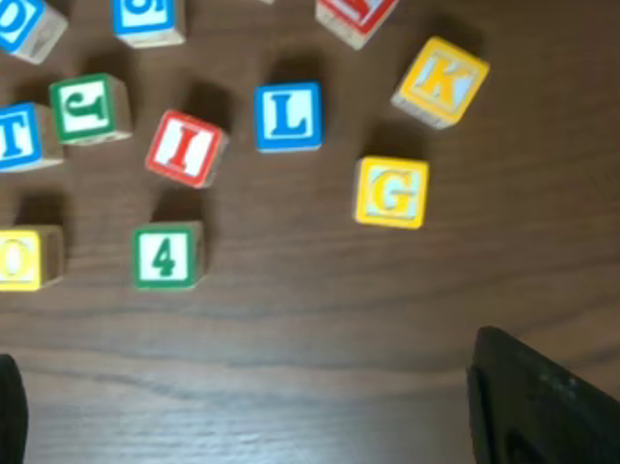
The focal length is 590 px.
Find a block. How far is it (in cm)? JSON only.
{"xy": [444, 78], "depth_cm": 26.5}
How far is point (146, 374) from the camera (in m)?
0.31
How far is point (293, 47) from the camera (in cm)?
30.5
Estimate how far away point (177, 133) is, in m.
0.28
